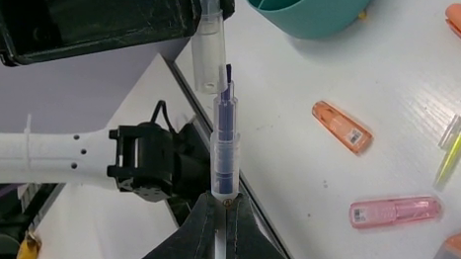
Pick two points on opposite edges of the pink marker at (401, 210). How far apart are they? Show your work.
Real size ≈ 8.5 cm
Edge pixels: (349, 217), (440, 205)
Size in pixels = sqrt((440 - 349)^2 + (217 - 205)^2) = 92 px
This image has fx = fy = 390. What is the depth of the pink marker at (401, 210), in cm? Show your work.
Distance from the camera = focal length * real size / size in pixels = 390 * 8.5 / 92 = 36.0 cm
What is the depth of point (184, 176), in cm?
51.3
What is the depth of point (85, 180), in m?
0.451
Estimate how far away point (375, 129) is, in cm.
41.6
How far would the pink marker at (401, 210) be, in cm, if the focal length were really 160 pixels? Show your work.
Distance from the camera = focal length * real size / size in pixels = 160 * 8.5 / 92 = 14.8 cm
